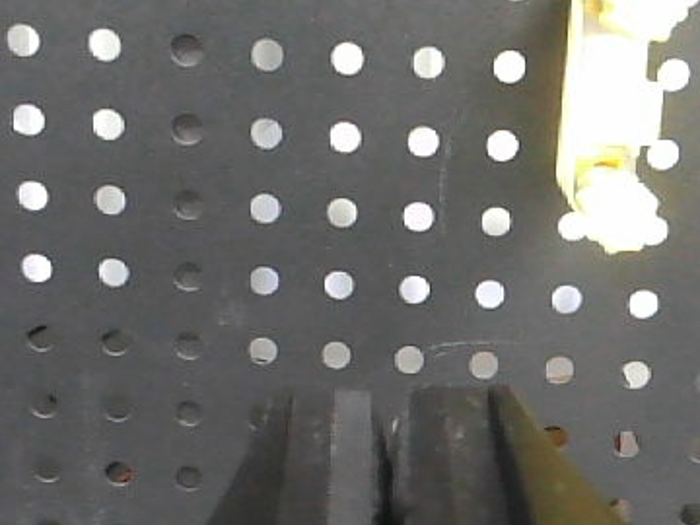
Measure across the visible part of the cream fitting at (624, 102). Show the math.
Physical size ≈ 1.9 cm
Edges: (560, 94), (662, 108)
Size in the image = √((662 - 560)² + (108 - 94)²) = 103 px
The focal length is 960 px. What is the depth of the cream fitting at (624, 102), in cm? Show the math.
Distance = focal length · physical size / size in the image = 960 · 1.9 / 103 = 17.7 cm
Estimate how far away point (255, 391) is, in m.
0.205
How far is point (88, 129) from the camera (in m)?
0.191
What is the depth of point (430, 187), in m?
0.193
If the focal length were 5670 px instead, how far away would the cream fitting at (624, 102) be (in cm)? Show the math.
Distance = focal length · physical size / size in the image = 5670 · 1.9 / 103 = 104.6 cm
